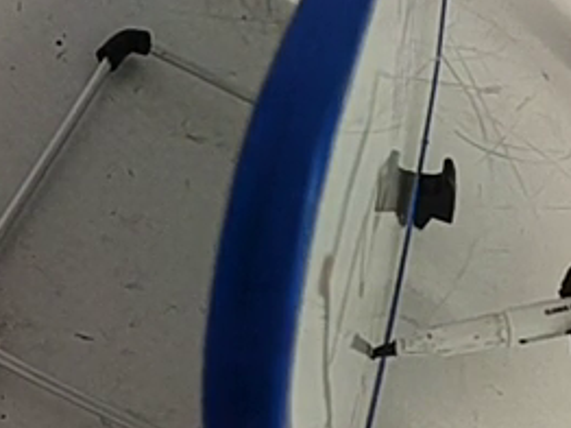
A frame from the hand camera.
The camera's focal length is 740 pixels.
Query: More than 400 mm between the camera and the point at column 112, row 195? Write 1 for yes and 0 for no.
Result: 0
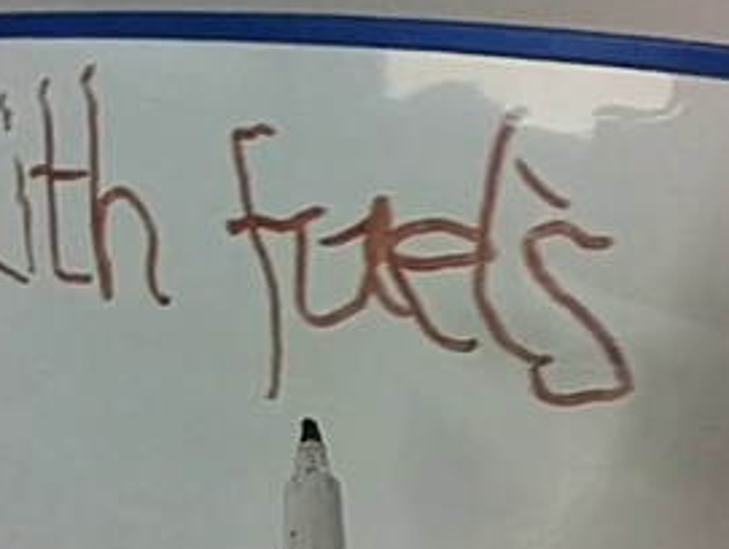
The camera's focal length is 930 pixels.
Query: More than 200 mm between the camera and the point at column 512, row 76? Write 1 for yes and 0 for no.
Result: 0
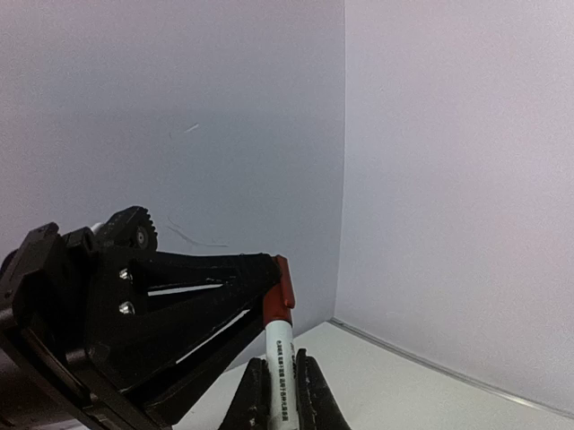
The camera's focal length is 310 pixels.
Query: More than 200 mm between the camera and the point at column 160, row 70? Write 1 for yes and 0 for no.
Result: 1
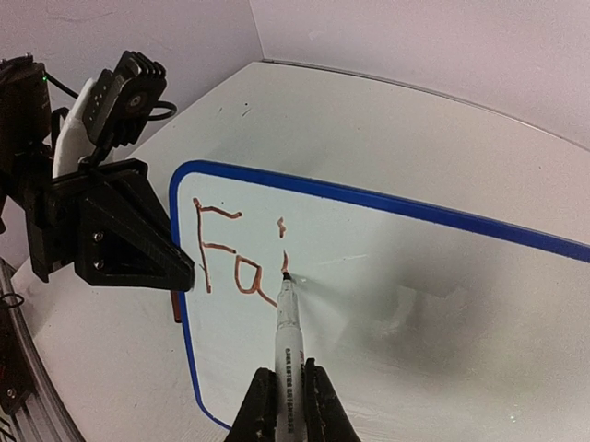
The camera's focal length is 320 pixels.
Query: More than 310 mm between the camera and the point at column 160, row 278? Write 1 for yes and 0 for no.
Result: 0
